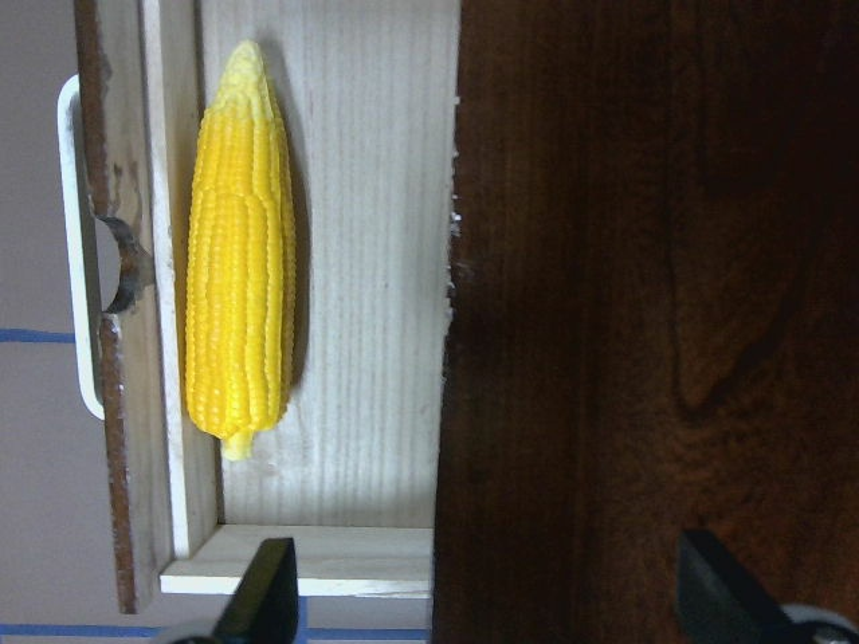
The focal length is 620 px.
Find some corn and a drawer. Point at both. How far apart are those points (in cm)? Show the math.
Corn: at (239, 307), depth ≈ 26.8 cm
Drawer: at (341, 476), depth ≈ 32.4 cm
Difference across the image ≈ 9.4 cm
Depth difference = 32.4 - 26.8 = 5.6 cm
Distance = √(difference across the image² + depth difference²) = √(9.4² + 5.6²) = 10.9 cm
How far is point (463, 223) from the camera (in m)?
0.200
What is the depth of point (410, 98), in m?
0.297
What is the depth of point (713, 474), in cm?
21.7
